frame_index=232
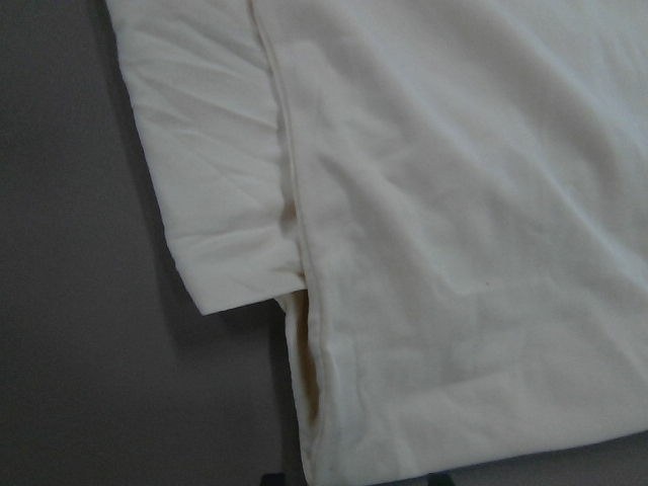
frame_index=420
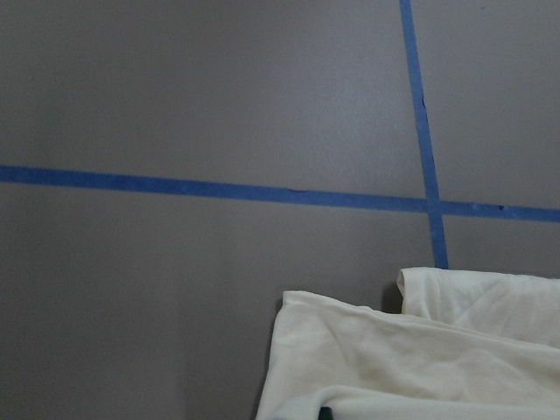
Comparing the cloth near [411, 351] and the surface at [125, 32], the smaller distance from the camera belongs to the cloth near [411, 351].
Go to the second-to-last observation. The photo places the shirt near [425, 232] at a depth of 185 millimetres.
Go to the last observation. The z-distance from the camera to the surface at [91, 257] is 227 millimetres.
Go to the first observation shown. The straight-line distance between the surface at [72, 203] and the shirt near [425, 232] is 129 millimetres.
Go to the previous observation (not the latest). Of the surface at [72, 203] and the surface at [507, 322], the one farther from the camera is the surface at [507, 322].
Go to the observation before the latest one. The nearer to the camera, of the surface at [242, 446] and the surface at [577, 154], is the surface at [242, 446].
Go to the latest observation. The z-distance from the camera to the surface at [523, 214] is 289 millimetres.
